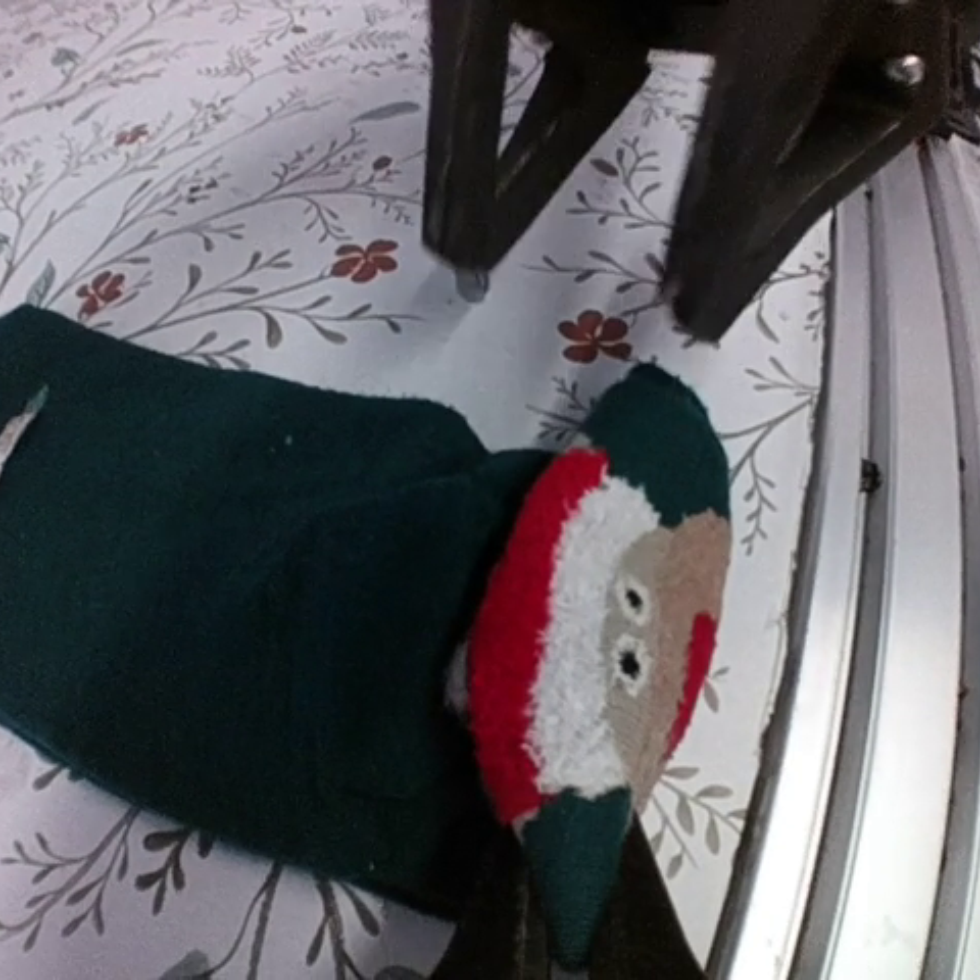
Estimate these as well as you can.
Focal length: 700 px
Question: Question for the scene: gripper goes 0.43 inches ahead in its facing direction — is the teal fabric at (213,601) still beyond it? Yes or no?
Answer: Yes.

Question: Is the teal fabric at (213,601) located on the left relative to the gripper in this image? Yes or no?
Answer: Yes.

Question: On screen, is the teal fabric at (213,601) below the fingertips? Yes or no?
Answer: No.

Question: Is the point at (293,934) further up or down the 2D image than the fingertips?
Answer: Down.

